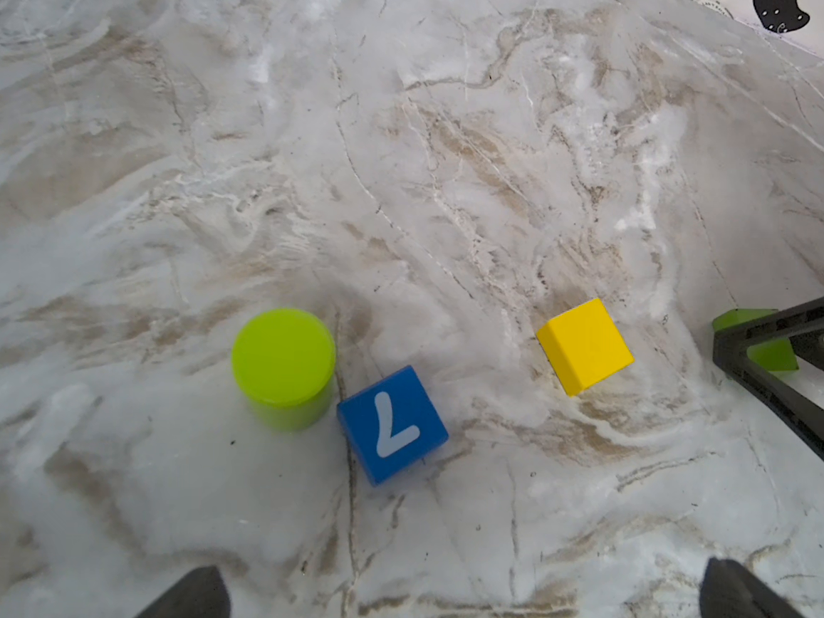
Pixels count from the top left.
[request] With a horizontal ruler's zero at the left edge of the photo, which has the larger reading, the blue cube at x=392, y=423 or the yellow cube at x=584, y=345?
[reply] The yellow cube.
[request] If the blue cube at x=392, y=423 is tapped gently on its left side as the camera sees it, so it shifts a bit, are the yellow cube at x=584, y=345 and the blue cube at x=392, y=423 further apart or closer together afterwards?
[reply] Closer together.
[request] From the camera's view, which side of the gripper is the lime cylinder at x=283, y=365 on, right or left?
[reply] Left.
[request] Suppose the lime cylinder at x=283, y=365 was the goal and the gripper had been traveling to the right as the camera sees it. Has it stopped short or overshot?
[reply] Overshot.
